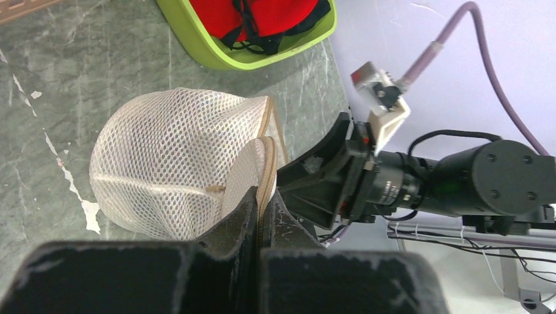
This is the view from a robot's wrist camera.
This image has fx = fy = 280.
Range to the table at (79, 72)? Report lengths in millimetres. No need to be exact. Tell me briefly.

Relative to the camera, the table at (79, 72) sits at a depth of 302 millimetres.

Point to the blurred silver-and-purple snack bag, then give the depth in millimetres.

I can't tell, because I don't see any blurred silver-and-purple snack bag.

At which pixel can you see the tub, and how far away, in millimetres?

(210, 58), 365 millimetres

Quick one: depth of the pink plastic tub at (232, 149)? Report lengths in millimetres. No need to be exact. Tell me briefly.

I don't see a pink plastic tub.

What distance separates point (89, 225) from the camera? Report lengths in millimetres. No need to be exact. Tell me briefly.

The depth of point (89, 225) is 295 millimetres.

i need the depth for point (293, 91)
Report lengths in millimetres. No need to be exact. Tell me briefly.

The distance from the camera to point (293, 91) is 563 millimetres.

